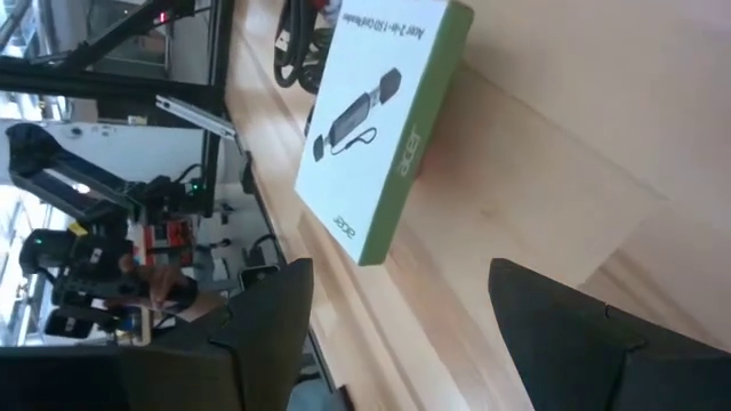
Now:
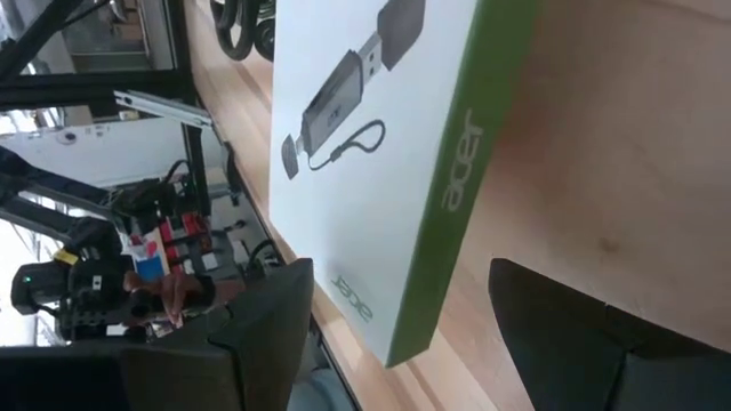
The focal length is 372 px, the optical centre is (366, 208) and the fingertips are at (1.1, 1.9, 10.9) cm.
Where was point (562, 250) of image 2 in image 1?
[463, 216]
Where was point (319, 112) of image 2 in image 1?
[342, 122]
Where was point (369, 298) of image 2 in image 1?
[355, 220]
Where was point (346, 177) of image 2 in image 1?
[352, 158]
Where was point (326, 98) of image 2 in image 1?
[348, 115]
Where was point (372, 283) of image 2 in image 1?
[359, 211]
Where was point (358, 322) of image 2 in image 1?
[346, 242]
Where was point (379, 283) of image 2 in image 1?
[360, 214]
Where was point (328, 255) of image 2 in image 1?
[335, 202]
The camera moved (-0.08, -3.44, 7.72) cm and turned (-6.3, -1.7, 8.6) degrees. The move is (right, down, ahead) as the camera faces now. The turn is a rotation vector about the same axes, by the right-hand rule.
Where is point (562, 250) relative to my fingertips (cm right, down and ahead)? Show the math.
Match in image 1: (463, 216)
Lens distortion: small
Without the rotation = (463, 216) rotated by (6.3, 1.7, -8.6) degrees = (472, 159)
Shift in y = 159 - 250 = -91 px
Pixels from centre = 159 - 208 = -49 px
Depth = (focal length × move down - pixels from centre × move ahead) / shift = (372 × (-3.44) - (-49) × 7.72) / (-91) = (-1279.68 - (-378.28)) / (-91) = -901.4 / (-91) = 9.9 cm
Right of the camera = (x - centre x) × depth / focal length = (562 - 366) × 9.9 / 372 = 5.2 cm
Down from the camera = (y - centre y) × depth / focal length = (250 - 208) × 9.9 / 372 = 1.1 cm
Offset = (right, down, depth) - fingertips = (5.2, 1.1, 9.9) - (1.1, 1.9, 10.9) = (4.1, -0.8, -1.0) cm
If I closed now, would that point be between the fingertips? maybe
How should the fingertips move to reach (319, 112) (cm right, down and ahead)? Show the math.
Match in image 1: (342, 122)
Lens distortion: small
Without the rotation = (342, 122) rotated by (6.3, 1.7, -8.6) degrees = (336, 82)
Shift in y = 82 - 112 = -30 px
Pixels from centre = 82 - 208 = -126 px
Depth = (focal length × move down - pixels from centre × move ahead) / shift = (372 × (-3.44) - (-126) × 7.72) / (-30) = (-1279.68 - (-972.72)) / (-30) = -306.96 / (-30) = 10.2 cm
Right of the camera = (x - centre x) × depth / focal length = (319 - 366) × 10.2 / 372 = -1.3 cm
Down from the camera = (y - centre y) × depth / focal length = (112 - 208) × 10.2 / 372 = -2.6 cm
Offset = (right, down, depth) - fingertips = (-1.3, -2.6, 10.2) - (1.1, 1.9, 10.9) = (-2.4, -4.5, -0.7) cm
If I closed now, would that point be between the fingertips? no
